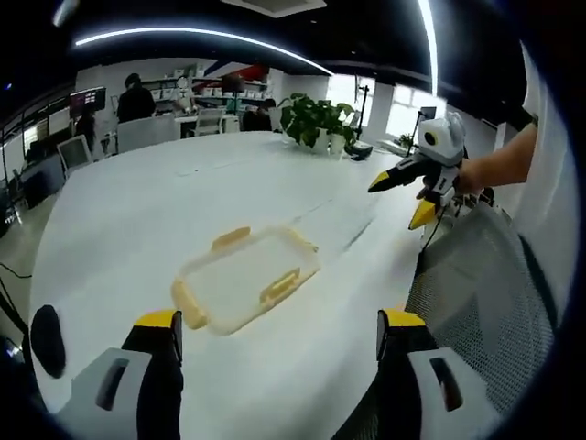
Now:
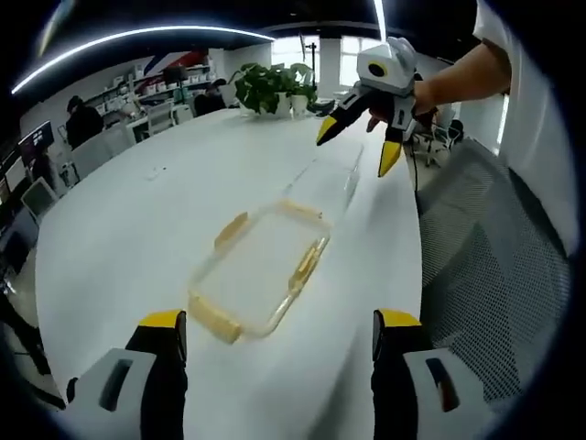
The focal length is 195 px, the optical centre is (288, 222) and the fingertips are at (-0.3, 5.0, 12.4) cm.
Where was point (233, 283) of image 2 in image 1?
[215, 282]
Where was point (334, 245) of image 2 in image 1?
[319, 278]
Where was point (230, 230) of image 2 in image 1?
[229, 238]
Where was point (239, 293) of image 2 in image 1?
[217, 292]
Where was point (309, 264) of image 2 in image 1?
[284, 286]
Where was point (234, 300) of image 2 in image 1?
[211, 296]
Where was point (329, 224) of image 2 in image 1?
[319, 258]
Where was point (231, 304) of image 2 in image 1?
[207, 298]
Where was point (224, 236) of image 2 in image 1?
[223, 241]
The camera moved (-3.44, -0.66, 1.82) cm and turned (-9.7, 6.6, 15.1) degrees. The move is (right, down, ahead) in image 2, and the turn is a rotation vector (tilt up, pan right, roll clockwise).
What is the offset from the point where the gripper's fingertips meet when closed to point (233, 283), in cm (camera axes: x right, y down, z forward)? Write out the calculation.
Match in image 1: (215, 282)
Lens distortion: small
Corrected for the turn = (215, 282) rotated by (9.7, -6.6, -15.1) degrees = (207, 269)
Shift in x = 207 − 233 = -26 px
Pixels from centre = 207 − 288 = -81 px
Depth = (focal length × move right − pixels from centre × move ahead) / shift = (195 × (-3.44) − (-81) × 1.82) / (-26) = (-670.8 − (-147.42)) / (-26) = -523.38 / (-26) = 20.1 cm
Right of the camera ≈ -6.1 cm
Down from the camera ≈ 6.8 cm
From the fingertips = (right, down, depth) − fingertips = (-6.1, 6.8, 20.1) − (-0.3, 5.0, 12.4) = (-5.8, 1.8, 7.7) cm
Is that point where the fingertips would close? no
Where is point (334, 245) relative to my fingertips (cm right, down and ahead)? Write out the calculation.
Match in image 1: (319, 278)
Lens distortion: small
Corrected for the turn = (319, 278) rotated by (9.7, -6.6, -15.1) degrees = (305, 237)
Shift in x = 305 − 334 = -29 px
Pixels from centre = 305 − 288 = 17 px
Depth = (focal length × move right − pixels from centre × move ahead) / shift = (195 × (-3.44) − 17 × 1.82) / (-29) = (-670.8 − 30.94) / (-29) = -701.74 / (-29) = 24.2 cm
Right of the camera ≈ 5.9 cm
Down from the camera ≈ 2.9 cm
From the fingertips = (right, down, depth) − fingertips = (5.9, 2.9, 24.2) − (-0.3, 5.0, 12.4) = (6.2, -2.1, 11.8) cm
Is that point where the fingertips would close? no
